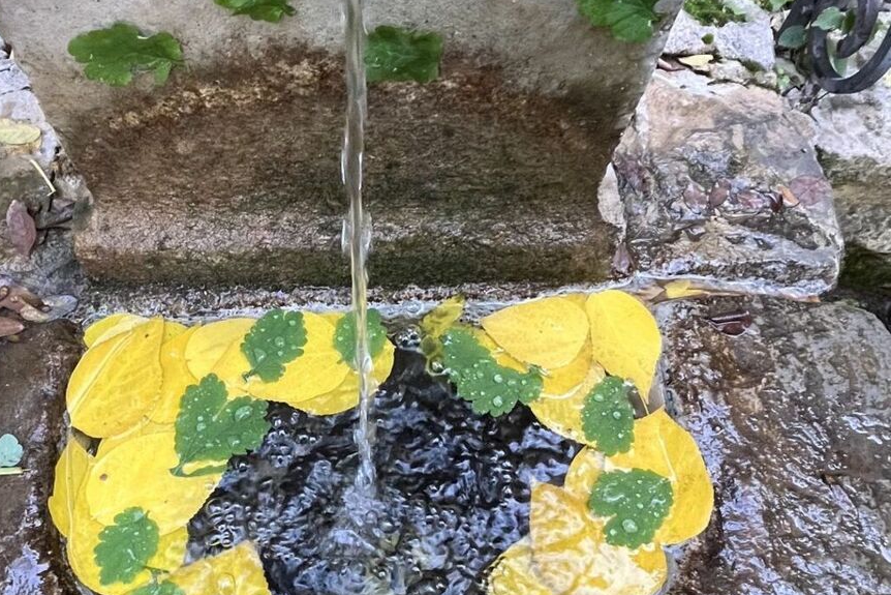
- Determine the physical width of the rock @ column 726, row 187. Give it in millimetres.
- I'd put it at 129 millimetres.
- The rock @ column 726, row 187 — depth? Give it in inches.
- Looks like 25.3 inches.
